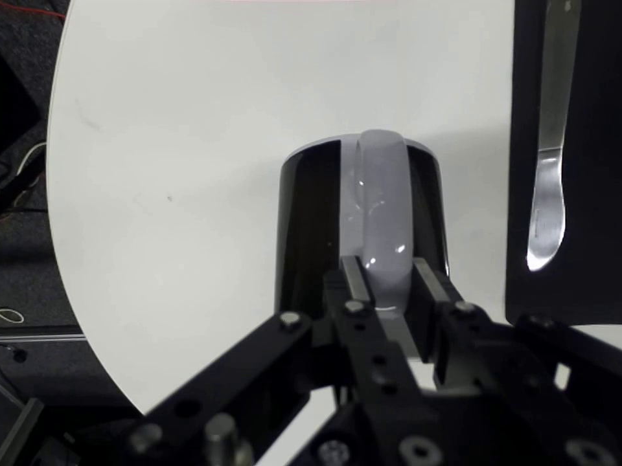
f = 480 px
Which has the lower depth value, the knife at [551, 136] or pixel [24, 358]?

the knife at [551, 136]

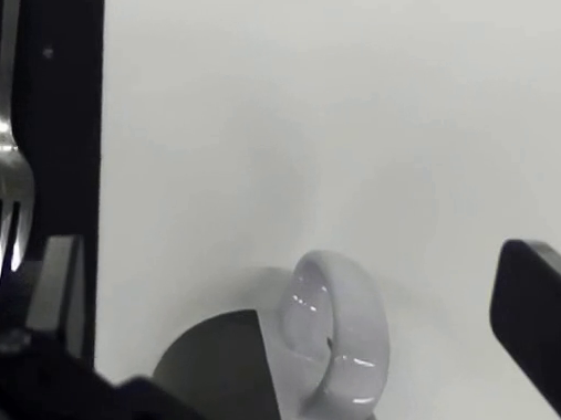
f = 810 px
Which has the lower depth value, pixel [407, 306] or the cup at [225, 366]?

the cup at [225, 366]

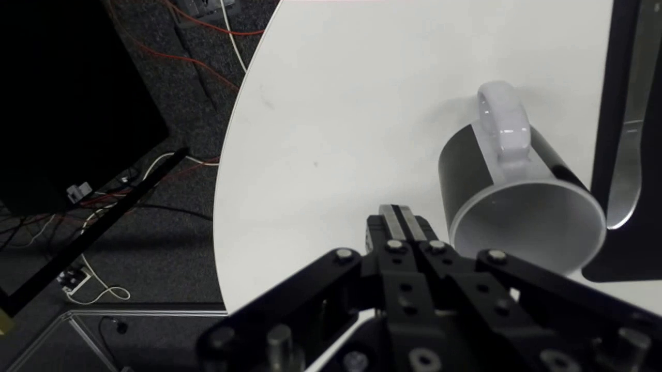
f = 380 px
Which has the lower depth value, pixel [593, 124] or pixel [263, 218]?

pixel [593, 124]

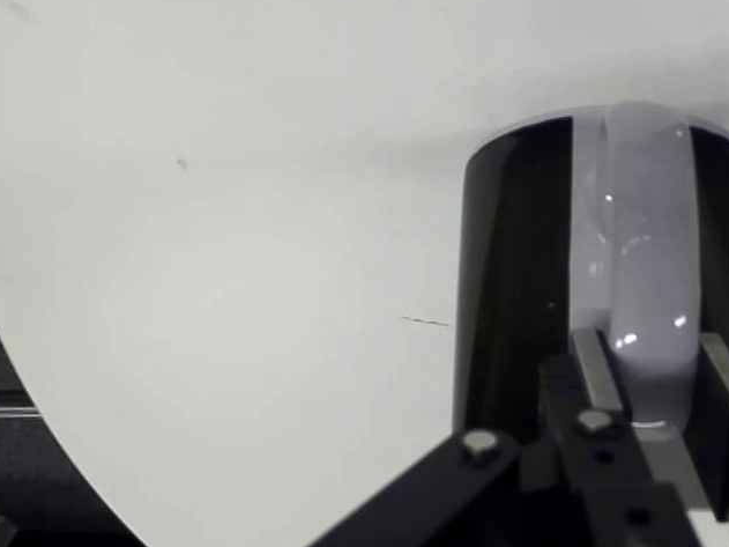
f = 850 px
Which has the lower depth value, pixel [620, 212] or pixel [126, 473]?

pixel [620, 212]

